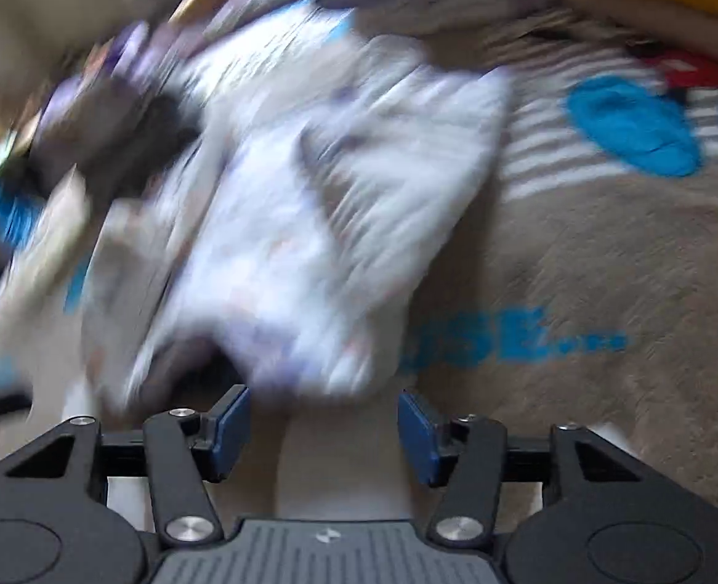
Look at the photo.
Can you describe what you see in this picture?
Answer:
A blurry view past your gripper shows a crumpled white cloth lying on a brownish-grey blanket with white stripes and blue printing, with more items piled up on the left.
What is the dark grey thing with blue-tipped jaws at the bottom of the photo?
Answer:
Your gripper
Is the point at (8, 24) less than 100cm away from where the picture was taken?
Answer:
No.
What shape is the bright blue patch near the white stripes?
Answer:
It is roughly oval.
checking depth order, the point at (677, 368) or the point at (616, 74) nearer the camera?
Answer:
The point at (677, 368).
Tell me which of the spot seen at (638, 396) and the point at (443, 39) is more distant from the lens.
Answer:
The point at (443, 39).
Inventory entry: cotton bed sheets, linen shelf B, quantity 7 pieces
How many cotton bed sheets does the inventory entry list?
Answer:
The entry lists 7 pieces.
